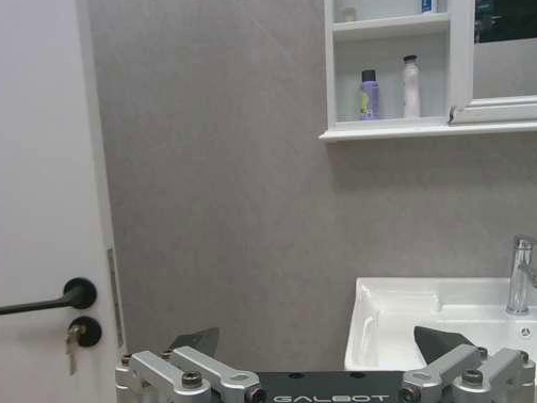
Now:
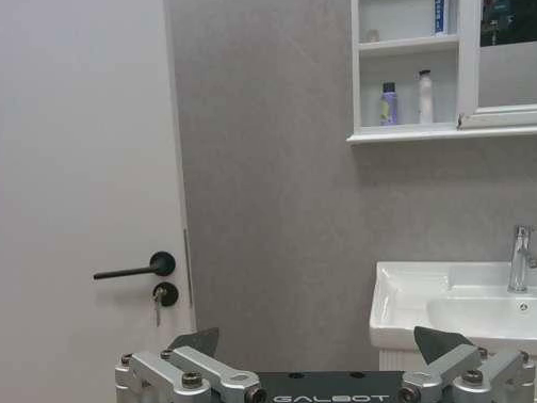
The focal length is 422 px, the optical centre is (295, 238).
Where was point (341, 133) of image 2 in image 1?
[314, 129]
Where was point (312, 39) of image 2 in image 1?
[279, 20]
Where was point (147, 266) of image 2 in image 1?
[58, 297]
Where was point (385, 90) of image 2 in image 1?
[364, 78]
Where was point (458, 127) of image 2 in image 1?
[450, 122]
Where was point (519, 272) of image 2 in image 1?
[519, 290]
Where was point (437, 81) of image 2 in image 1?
[424, 69]
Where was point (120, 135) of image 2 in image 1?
[19, 127]
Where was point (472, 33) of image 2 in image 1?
[465, 11]
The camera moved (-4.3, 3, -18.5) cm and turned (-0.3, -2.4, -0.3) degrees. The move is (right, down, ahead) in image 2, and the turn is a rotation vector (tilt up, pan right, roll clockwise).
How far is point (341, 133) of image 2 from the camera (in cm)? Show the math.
Same point in image 1: (314, 129)
Lens distortion: small
With the camera's turn undone = (314, 129) rotated by (0.3, 2.4, 0.3) degrees = (332, 126)
Shift in x = 332 − 341 = -9 px, too small to triangulate
Depth by eye ≈ 128.9 cm
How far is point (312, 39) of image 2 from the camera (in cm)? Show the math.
Same point in image 1: (279, 20)
Lens distortion: small
With the camera's turn undone = (279, 20) rotated by (0.3, 2.4, 0.3) degrees = (298, 17)
Shift in y = 17 − 39 = -22 px
Pixels from centre = 17 − 238 = -221 px
Depth = (focal length × move down − pixels from centre × move ahead) ÷ shift = (422 × 3 − (-221) × (-18.5)) ÷ (-22) = (1266 − 4088.5) ÷ (-22) = -2822.5 ÷ (-22) = 128.3 cm
